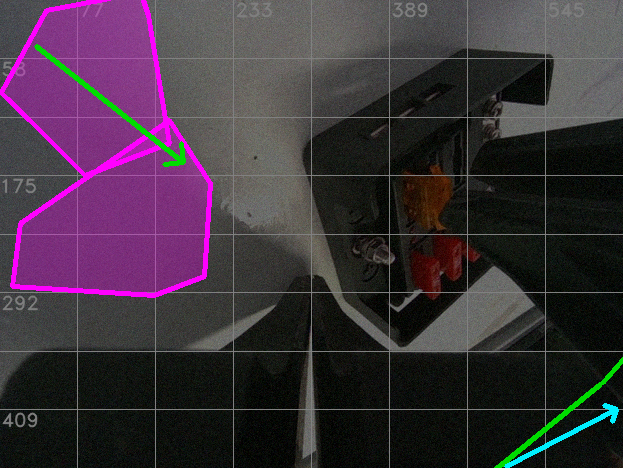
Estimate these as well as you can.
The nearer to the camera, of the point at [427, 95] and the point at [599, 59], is the point at [427, 95].
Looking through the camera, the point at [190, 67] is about 4.0 inches away.
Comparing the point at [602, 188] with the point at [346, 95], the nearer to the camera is the point at [602, 188].
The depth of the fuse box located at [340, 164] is 4.6 inches.
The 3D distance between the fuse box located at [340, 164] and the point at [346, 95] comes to 1.3 inches.
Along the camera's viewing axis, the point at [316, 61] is 4.8 inches out.
